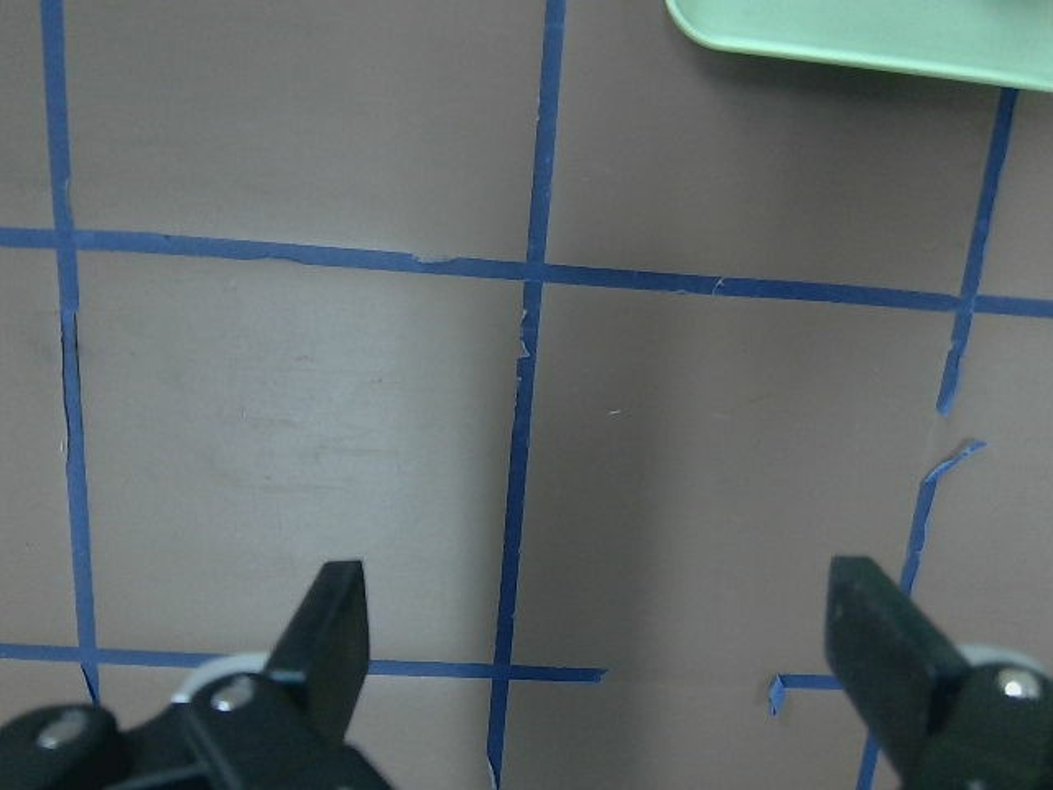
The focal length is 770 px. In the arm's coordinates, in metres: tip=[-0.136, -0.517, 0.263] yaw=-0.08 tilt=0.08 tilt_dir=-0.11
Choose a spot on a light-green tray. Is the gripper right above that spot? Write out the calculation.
Light-green tray: pixel (996, 41)
Where the gripper would land: (534, 363)
Error right in the picture ~ 0.239 m
Error up in the picture ~ 0.161 m
Picture right, in the arm's axes = (cos(yaw), sin(yaw)) = (cos(-0.08), sin(-0.08)) = (0.997, -0.080)
Picture up, in the arm's axes = (-sin(yaw), cos(yaw)) = (0.080, 0.997)
Move = error right * picture right + error up * picture up = 0.239 * (0.997, -0.080) + 0.161 * (0.080, 0.997) = (0.251, 0.141) m
Target = tip + move = (-0.136, -0.517) + (0.251, 0.141) = (0.115, -0.376) m
Distance to move = sqrt(0.251**2 + 0.141**2) = 0.288 m
Lined up (within 0.02 m)? 0.288 >= 0.02, so no
